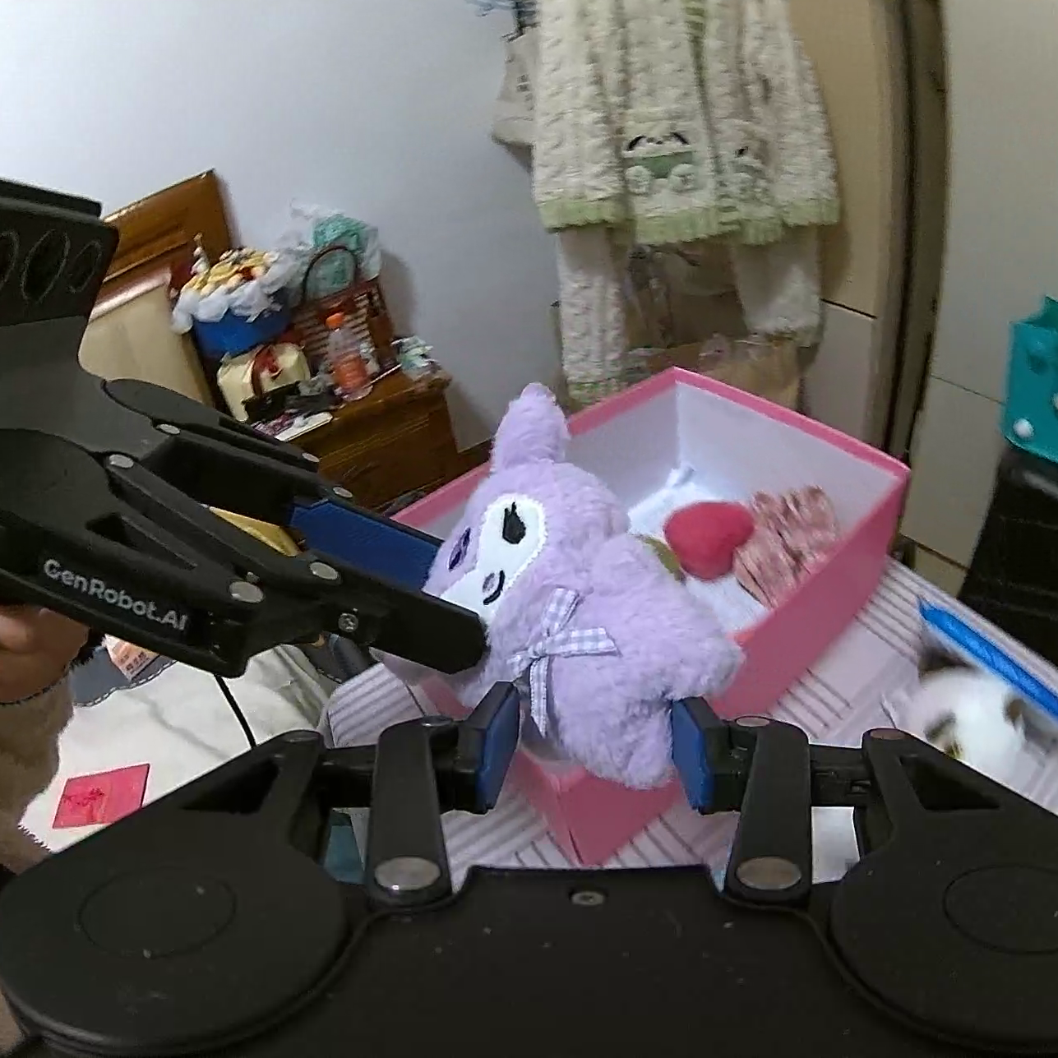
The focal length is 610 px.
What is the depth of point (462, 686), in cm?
16.7
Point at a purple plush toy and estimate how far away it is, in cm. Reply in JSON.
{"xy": [593, 626], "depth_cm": 14.2}
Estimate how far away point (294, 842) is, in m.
0.064
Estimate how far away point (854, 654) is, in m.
0.380
